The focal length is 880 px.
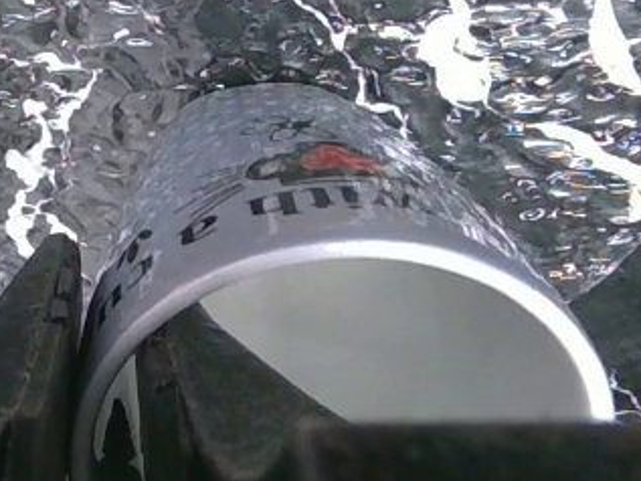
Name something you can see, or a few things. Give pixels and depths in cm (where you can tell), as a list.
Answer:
- clear plastic bag (130, 3)
- grey printed mug (332, 245): 10.1 cm

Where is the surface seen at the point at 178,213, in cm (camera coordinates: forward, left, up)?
(11.8, 1.9, 0.4)

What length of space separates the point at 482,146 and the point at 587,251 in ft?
0.115

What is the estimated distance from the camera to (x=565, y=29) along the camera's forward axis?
0.182 meters

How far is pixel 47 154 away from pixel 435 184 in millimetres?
107

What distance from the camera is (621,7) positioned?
0.587ft

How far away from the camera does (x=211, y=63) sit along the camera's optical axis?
0.611 ft

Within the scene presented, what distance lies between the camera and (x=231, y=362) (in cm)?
9.2

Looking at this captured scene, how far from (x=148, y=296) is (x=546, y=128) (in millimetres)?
114

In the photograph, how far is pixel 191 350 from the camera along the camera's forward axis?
9.4cm

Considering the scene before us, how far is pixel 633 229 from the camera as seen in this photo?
20.6cm

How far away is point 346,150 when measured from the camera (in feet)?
0.431

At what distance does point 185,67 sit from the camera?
18.7cm

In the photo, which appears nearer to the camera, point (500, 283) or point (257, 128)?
point (500, 283)

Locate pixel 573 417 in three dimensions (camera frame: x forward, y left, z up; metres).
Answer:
(0.125, -0.031, -0.022)

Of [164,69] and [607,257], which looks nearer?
[164,69]

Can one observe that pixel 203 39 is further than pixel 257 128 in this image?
Yes
